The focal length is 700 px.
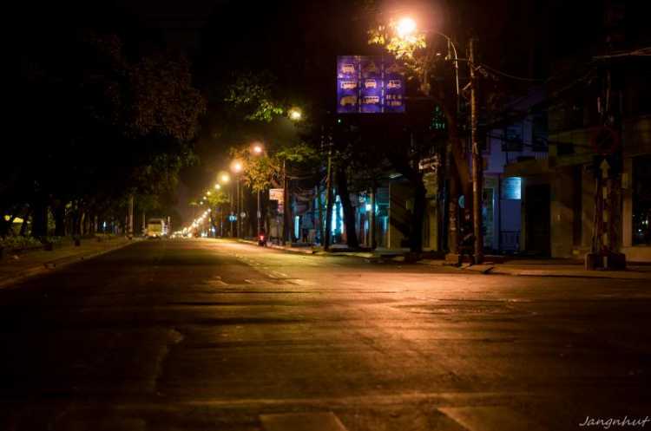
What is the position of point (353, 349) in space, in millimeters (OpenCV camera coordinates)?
(347, 1642, 8586)

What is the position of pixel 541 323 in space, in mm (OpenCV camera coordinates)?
(3303, 1648, 10703)

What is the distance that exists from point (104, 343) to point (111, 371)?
5.72 feet

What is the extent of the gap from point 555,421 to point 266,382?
2.74 m

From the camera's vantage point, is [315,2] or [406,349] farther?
[315,2]

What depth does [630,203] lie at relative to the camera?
2650cm

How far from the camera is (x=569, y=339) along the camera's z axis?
9.25 m

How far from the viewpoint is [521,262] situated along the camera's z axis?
26922 mm

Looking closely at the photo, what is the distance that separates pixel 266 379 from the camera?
276 inches

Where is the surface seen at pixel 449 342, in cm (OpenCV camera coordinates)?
(160, 164, 902)

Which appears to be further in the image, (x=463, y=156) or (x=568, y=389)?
(x=463, y=156)

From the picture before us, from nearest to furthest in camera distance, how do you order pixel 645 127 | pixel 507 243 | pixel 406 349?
pixel 406 349, pixel 645 127, pixel 507 243

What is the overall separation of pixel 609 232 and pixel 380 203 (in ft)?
99.1

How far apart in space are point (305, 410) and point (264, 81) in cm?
2846

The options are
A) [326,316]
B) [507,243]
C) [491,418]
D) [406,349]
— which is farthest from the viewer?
[507,243]

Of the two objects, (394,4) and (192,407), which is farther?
(394,4)

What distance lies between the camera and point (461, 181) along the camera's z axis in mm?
28109

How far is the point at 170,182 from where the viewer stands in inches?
2498

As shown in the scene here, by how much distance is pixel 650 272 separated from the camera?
21000mm

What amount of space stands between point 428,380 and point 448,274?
49.9 feet

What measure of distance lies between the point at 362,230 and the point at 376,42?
36390mm

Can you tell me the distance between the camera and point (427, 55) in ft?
87.7

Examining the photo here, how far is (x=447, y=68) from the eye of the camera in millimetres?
28344
